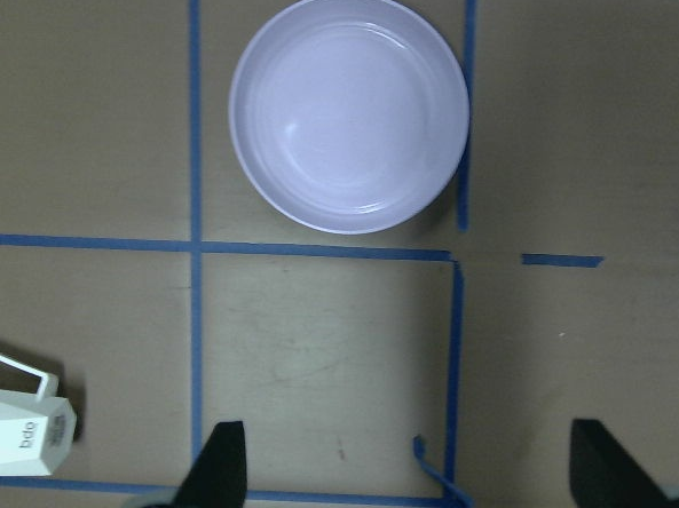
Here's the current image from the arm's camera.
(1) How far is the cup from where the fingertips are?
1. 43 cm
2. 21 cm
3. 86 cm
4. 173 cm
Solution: 1. 43 cm
